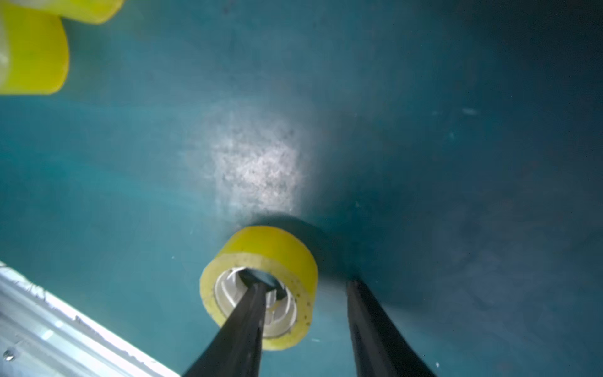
Laterally, the tape roll at pixel <264, 249> lies away from the gripper tips by fourteen millimetres left.
In the camera picture, the vertical way to aim at the tape roll at pixel <264, 249> is up.
